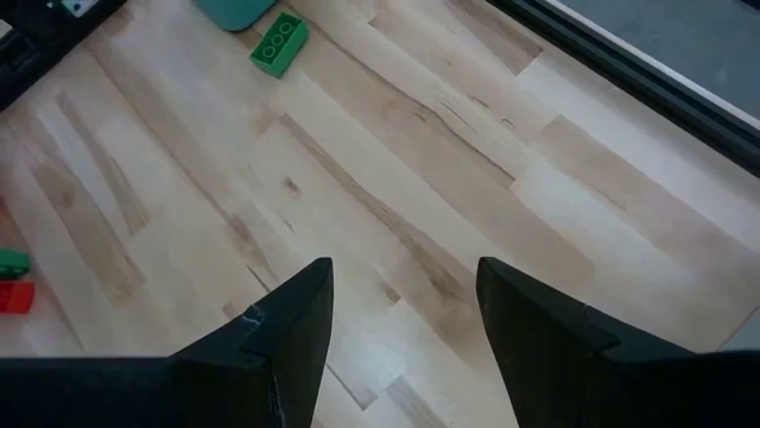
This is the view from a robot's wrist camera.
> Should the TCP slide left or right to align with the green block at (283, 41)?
Pretty sure it's left.
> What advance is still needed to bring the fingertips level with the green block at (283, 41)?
Something like 348 millimeters.
